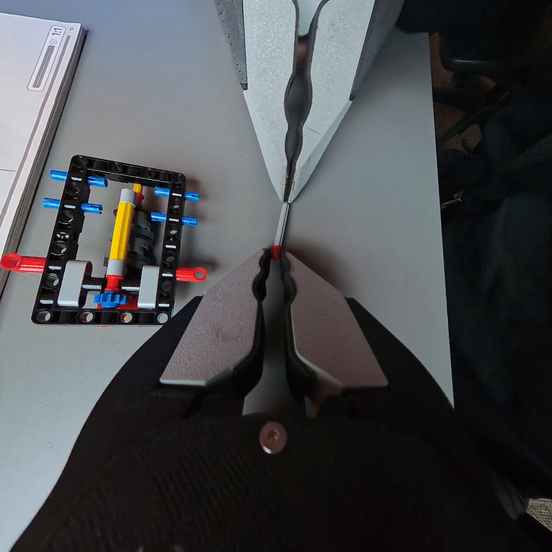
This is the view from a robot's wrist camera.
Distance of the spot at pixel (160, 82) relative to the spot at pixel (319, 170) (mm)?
140 millimeters
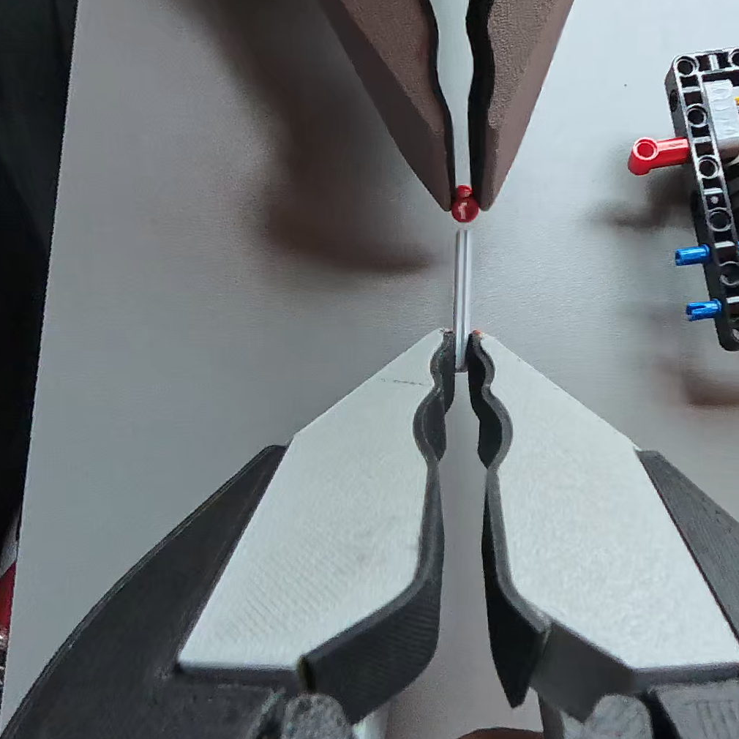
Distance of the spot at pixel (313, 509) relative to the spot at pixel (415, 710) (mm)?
90 millimeters
